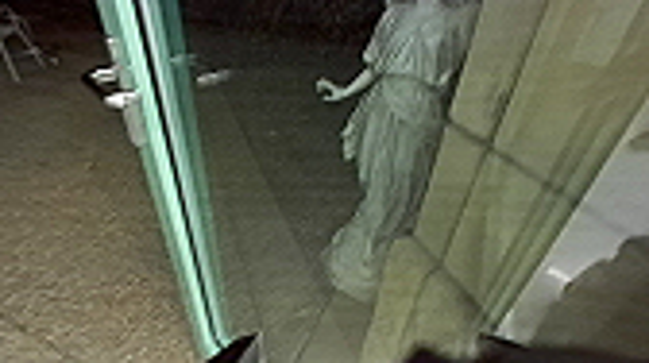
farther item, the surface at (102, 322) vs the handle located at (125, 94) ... surface at (102, 322)
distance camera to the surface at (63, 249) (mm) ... 1496
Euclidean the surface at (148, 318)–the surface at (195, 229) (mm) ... 632
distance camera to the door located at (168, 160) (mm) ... 683
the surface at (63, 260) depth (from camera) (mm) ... 1445
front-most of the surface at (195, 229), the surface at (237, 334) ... surface at (195, 229)
